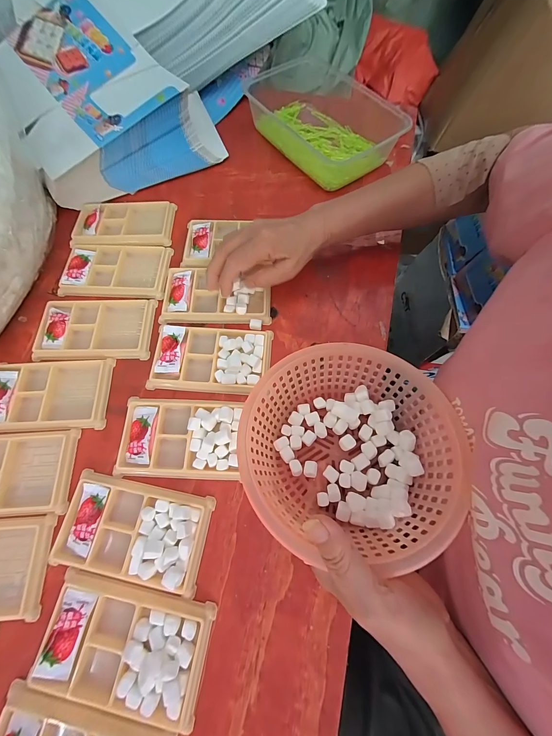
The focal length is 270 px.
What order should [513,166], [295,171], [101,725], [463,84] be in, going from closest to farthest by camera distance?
[101,725] < [513,166] < [295,171] < [463,84]

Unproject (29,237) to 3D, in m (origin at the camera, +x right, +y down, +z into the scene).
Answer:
(-0.300, -0.161, 0.314)

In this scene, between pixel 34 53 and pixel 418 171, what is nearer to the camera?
pixel 418 171

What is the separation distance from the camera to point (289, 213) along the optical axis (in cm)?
39.3

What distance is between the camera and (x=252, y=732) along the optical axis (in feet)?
0.737

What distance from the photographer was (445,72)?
69.4cm

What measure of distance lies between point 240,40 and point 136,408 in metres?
0.591

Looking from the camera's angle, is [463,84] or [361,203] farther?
[463,84]

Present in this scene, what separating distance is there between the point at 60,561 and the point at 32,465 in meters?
0.099

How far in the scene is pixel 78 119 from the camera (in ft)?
1.166

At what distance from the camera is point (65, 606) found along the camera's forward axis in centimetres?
23.4

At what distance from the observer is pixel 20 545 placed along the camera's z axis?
0.849 ft

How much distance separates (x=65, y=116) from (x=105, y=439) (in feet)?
1.497

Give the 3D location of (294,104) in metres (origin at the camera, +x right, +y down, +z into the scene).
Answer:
(0.030, -0.459, 0.453)

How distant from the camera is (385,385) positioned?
27.0 cm

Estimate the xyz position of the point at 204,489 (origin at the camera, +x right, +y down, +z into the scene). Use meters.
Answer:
(-0.072, 0.120, 0.279)

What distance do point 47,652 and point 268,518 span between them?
21.5cm

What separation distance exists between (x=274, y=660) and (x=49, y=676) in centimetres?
17.8

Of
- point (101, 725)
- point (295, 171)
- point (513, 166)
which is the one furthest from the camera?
point (295, 171)

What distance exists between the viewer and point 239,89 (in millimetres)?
457

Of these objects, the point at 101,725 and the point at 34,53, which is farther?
the point at 34,53

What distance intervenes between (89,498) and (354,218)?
0.394 meters

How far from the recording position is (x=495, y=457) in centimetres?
18.9
